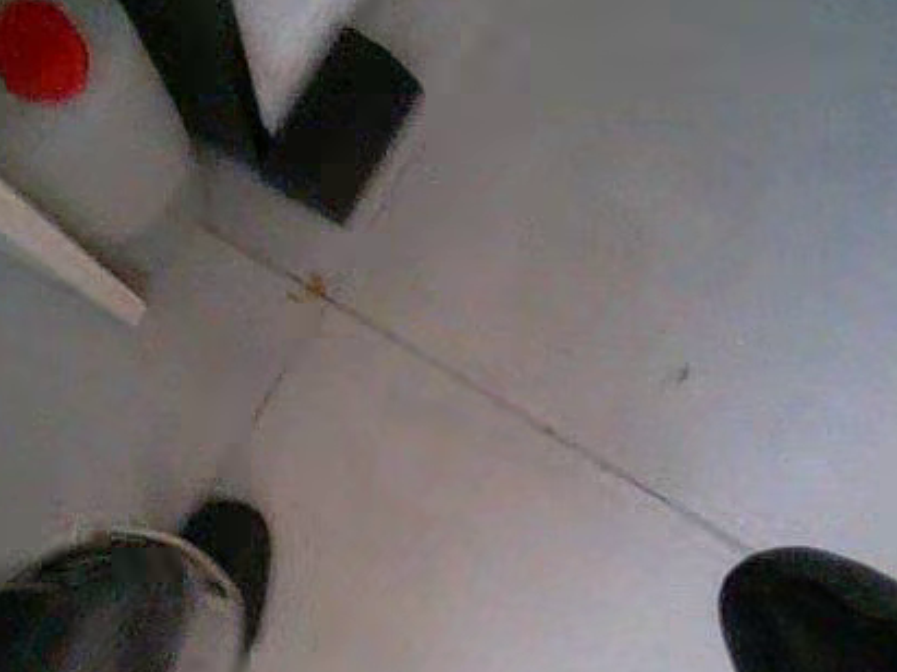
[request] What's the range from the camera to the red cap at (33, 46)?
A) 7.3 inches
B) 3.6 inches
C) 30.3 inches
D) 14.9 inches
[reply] D)
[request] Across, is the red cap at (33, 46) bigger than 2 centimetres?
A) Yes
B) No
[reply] A)
